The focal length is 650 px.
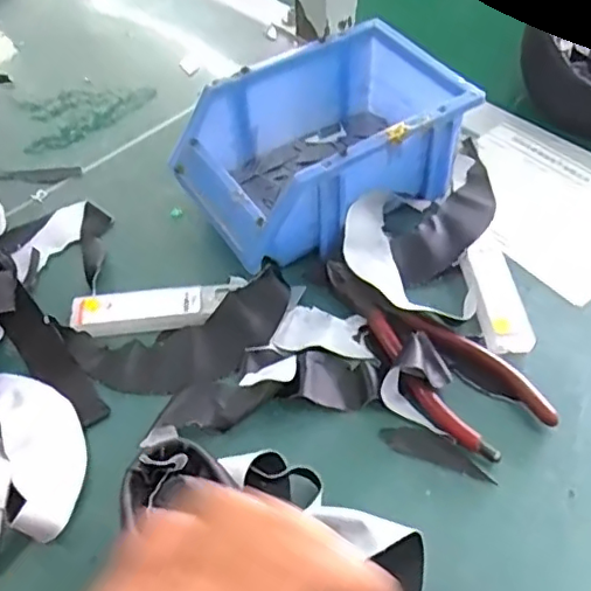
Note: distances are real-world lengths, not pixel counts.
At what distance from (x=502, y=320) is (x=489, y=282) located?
0.029 metres

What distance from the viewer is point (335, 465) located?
344 millimetres

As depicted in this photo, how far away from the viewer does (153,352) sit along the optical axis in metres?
0.392

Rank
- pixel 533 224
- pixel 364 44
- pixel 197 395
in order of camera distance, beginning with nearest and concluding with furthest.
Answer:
pixel 197 395, pixel 533 224, pixel 364 44

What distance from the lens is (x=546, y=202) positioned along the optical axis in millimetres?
453

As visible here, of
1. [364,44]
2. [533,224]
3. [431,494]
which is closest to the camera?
[431,494]

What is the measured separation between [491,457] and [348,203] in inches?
6.79

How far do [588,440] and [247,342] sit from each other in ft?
0.642

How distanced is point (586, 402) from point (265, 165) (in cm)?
27.0

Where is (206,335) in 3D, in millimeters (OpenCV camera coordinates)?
(-54, 24, 392)

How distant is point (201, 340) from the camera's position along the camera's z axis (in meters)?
0.392

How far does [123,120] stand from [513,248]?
33.9 cm

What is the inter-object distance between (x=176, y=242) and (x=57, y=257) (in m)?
0.083

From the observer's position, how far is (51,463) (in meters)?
0.342

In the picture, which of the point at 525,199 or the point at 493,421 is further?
the point at 525,199

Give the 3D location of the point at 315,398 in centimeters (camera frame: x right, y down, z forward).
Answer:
(1.1, 5.7, 36.1)

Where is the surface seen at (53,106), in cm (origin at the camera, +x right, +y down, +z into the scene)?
(-21.3, -16.5, 57.7)

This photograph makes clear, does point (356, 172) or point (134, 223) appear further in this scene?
point (134, 223)

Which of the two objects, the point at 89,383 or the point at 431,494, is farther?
the point at 89,383

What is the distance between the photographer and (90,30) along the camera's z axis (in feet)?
2.030

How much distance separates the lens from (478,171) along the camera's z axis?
18.79 inches

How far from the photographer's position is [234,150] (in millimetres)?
473

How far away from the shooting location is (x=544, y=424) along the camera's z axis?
351 millimetres
